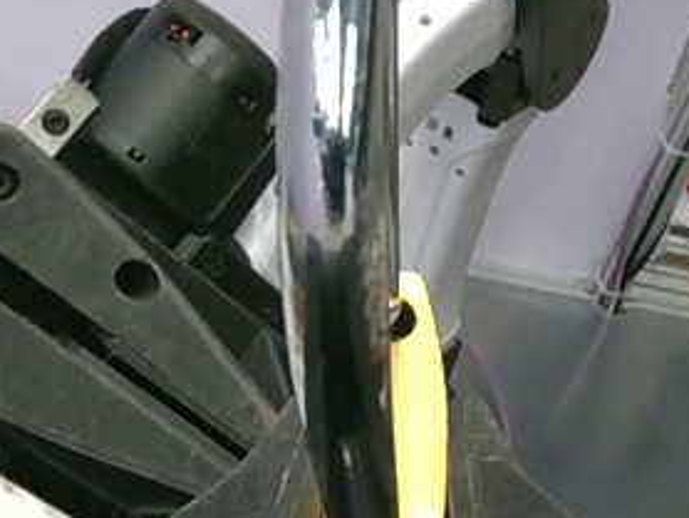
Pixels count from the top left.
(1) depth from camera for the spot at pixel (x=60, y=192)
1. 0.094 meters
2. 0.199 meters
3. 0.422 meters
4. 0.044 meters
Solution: 2
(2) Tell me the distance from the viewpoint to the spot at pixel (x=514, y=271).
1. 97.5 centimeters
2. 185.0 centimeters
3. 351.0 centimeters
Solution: 1
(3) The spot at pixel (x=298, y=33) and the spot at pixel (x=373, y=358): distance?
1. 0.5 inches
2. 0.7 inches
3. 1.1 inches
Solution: 3
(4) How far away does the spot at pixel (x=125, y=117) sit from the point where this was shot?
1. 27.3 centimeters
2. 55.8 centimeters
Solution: 1
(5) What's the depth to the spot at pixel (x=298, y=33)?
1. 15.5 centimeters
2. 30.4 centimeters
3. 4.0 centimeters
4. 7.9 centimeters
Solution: 4
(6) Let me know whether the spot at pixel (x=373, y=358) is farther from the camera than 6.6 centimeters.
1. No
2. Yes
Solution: 2
